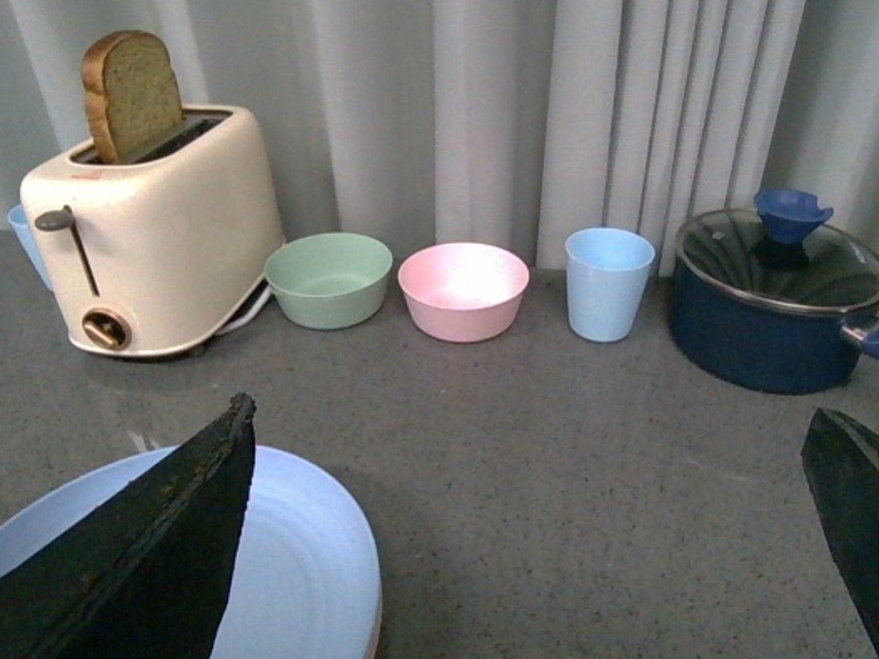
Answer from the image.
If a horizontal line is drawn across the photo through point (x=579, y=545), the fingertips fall above it.
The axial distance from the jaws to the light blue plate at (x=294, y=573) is 16cm.
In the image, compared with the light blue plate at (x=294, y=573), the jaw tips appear higher.
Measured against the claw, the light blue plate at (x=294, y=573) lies left.
